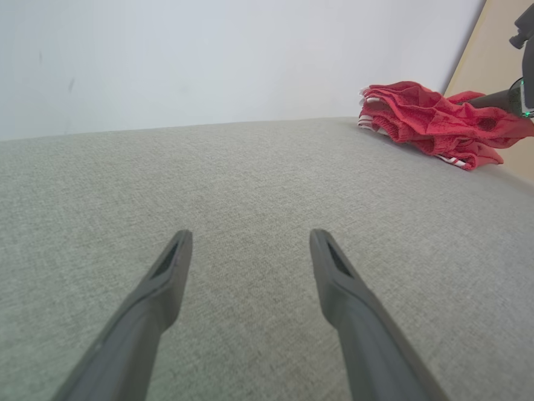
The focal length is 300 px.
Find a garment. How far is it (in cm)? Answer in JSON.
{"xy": [434, 123], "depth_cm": 31.8}
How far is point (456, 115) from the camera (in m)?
0.319
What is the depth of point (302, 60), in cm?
57.6
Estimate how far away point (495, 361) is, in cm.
11.4
